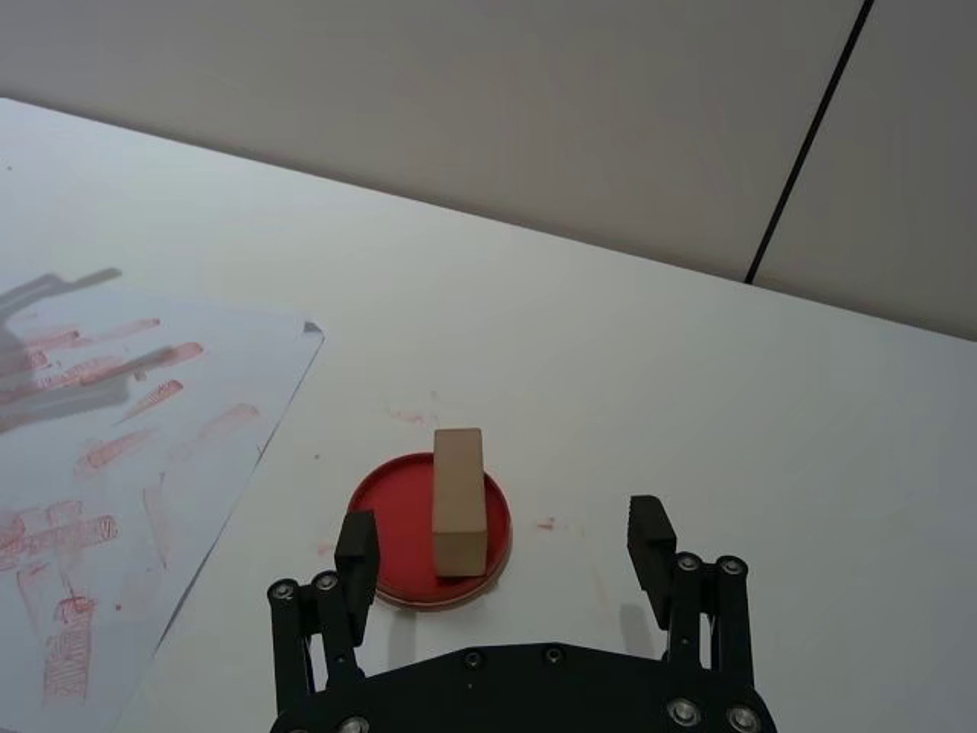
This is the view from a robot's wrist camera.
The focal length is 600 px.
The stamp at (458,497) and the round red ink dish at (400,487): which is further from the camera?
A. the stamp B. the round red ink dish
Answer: B
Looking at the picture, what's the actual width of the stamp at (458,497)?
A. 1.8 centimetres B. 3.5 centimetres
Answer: A
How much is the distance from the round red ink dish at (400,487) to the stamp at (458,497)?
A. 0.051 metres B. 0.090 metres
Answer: A
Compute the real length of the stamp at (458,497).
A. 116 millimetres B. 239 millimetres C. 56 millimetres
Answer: C
